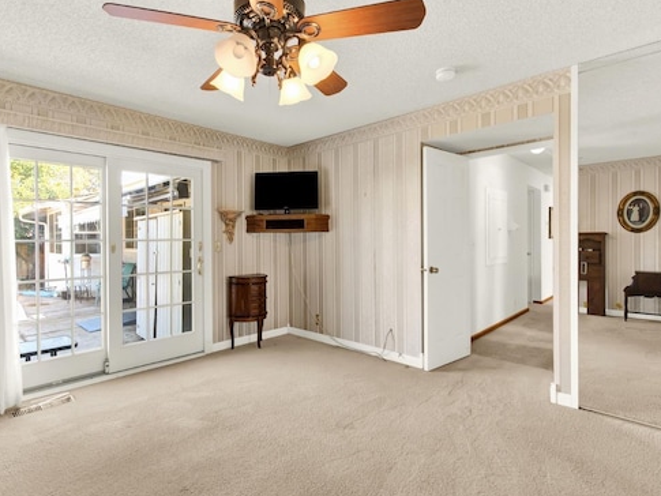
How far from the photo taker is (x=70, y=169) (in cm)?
305

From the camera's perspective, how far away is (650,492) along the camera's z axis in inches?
77.4

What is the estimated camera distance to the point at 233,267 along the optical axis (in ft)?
14.1

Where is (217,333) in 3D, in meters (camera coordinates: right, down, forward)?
(-1.32, 0.98, 4.15)

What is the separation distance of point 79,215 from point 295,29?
108 inches

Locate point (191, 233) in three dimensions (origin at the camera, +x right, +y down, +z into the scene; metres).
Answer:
(-1.54, -0.16, 3.92)

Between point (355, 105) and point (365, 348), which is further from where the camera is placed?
point (365, 348)

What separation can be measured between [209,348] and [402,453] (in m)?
2.53

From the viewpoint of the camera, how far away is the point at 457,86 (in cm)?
307

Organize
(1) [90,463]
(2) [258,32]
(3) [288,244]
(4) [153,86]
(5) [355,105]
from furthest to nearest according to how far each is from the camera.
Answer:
(3) [288,244] > (5) [355,105] > (4) [153,86] > (1) [90,463] > (2) [258,32]

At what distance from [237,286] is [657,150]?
4.04 m

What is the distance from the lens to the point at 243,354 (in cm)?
403

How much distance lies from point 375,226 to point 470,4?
7.85 ft

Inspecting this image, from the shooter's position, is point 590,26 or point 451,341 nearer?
point 590,26

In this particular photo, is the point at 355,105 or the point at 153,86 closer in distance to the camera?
the point at 153,86

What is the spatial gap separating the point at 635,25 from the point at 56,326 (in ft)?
15.2

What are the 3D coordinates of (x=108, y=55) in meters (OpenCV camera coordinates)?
(-1.48, -1.28, 2.29)

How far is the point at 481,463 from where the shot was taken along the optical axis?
7.09 feet

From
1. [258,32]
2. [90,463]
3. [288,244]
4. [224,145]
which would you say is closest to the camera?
[258,32]

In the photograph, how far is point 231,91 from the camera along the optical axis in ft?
5.81

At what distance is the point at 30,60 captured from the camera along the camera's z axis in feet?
7.59

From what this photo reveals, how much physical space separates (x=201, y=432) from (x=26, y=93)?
2928mm

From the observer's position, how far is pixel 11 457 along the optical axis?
2.04 meters
